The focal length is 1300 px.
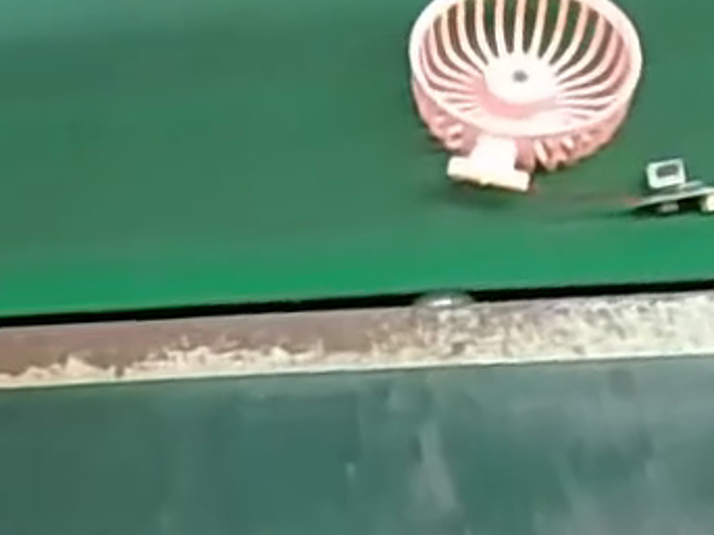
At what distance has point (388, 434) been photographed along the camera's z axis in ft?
1.447

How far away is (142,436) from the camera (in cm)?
44.6

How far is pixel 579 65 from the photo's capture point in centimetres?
53.4

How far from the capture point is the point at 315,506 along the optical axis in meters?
0.426

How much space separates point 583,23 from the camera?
0.538m

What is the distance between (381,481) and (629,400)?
0.089m

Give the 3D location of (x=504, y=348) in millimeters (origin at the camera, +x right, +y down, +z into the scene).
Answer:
(52, 28, 467)

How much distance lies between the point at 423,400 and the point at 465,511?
0.138 ft

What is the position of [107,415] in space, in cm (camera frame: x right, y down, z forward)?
(-8.7, 5.1, 45.1)

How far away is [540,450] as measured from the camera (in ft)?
1.439

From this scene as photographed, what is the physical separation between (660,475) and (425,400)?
0.259ft

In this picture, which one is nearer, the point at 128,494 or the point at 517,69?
the point at 128,494

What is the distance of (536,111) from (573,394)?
13.2cm

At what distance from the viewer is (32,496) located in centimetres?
43.1

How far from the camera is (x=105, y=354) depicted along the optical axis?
0.469 metres

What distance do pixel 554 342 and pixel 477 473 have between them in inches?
2.43

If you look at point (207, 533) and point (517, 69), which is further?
point (517, 69)

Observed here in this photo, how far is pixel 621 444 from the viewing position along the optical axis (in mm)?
440

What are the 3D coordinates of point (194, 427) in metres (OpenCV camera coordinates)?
(-0.056, 0.055, 0.446)

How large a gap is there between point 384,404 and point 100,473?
98 mm

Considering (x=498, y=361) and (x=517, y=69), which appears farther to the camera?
(x=517, y=69)
